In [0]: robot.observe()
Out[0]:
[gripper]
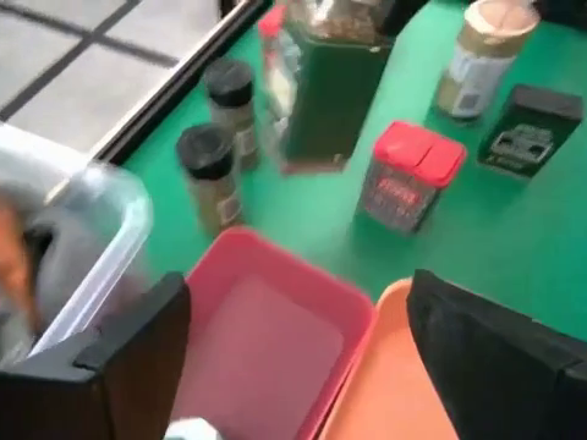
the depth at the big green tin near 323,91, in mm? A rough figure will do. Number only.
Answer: 187
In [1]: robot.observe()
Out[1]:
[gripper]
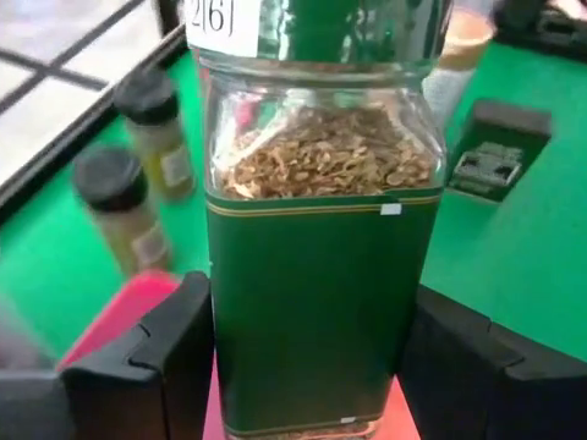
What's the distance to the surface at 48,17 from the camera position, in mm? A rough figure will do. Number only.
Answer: 2134
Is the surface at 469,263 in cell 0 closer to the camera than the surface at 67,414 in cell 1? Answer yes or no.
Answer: No.
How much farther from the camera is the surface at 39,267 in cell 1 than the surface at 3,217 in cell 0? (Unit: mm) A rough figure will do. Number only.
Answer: 86
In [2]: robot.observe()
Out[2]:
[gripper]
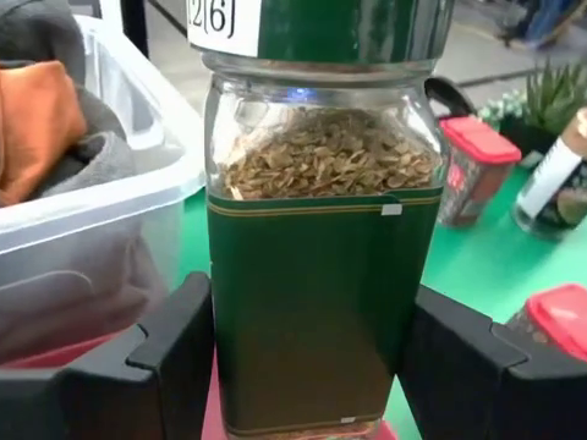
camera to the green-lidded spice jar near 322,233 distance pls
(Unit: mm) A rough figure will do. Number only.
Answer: 69
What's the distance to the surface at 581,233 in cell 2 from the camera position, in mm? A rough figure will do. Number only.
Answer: 442
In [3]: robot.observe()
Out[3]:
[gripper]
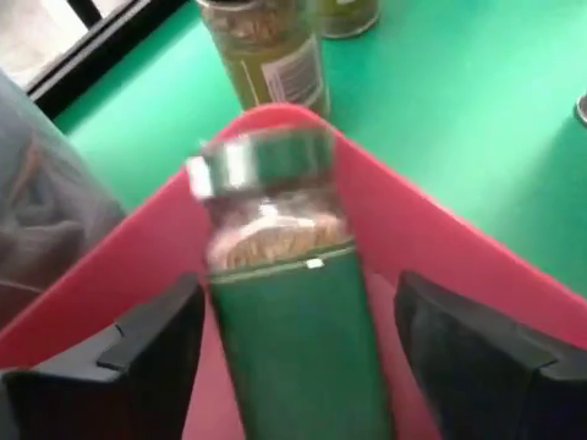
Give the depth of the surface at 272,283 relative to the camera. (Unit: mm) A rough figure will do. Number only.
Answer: 94
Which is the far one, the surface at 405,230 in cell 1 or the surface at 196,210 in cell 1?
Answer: surface at 196,210 in cell 1
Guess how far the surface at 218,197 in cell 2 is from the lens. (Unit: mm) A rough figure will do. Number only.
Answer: 65
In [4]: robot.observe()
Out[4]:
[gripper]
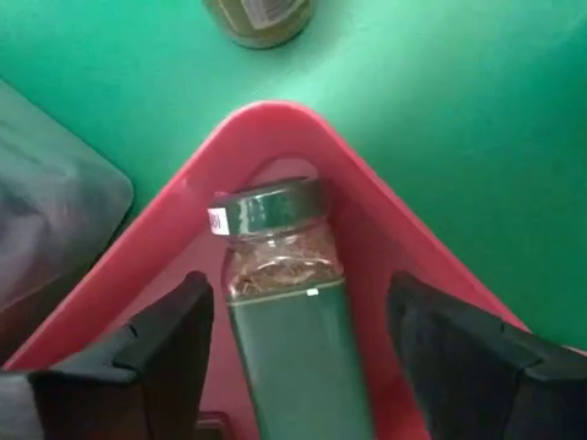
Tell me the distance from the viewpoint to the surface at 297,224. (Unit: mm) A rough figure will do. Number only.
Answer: 123
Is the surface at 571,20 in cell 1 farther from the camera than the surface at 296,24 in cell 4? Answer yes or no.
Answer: Yes.
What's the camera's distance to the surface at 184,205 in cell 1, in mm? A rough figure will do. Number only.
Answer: 348
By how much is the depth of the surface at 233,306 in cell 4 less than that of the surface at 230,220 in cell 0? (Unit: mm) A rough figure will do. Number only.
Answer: 230
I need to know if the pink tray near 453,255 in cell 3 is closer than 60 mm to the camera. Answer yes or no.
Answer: No.
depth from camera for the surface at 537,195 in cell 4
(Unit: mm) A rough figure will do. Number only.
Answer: 166
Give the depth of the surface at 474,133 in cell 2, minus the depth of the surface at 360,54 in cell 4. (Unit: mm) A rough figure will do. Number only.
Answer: 213
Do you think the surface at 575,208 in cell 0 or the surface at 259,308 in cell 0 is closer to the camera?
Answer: surface at 259,308 in cell 0
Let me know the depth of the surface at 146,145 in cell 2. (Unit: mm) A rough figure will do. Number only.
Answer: 190
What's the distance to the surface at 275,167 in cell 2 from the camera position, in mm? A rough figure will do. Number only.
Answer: 63
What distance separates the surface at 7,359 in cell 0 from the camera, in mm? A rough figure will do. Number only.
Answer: 182
